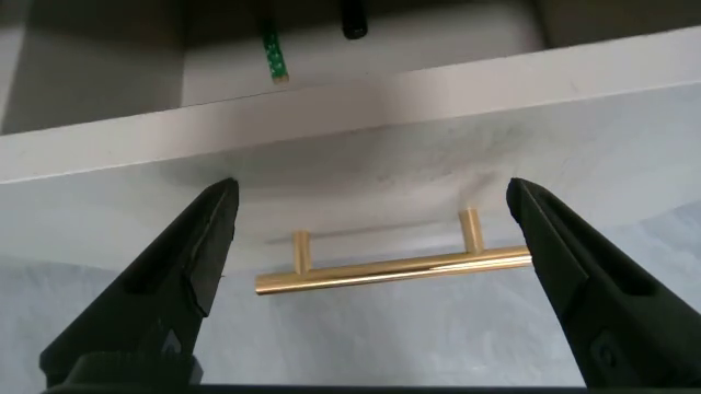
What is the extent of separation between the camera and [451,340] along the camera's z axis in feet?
1.290

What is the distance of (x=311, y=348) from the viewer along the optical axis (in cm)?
40.1

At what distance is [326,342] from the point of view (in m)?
0.401

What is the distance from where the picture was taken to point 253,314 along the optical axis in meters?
0.408

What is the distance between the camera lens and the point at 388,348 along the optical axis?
39.6 centimetres

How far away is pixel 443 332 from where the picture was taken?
395 mm

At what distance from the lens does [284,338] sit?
1.322ft

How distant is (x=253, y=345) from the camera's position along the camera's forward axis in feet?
1.327
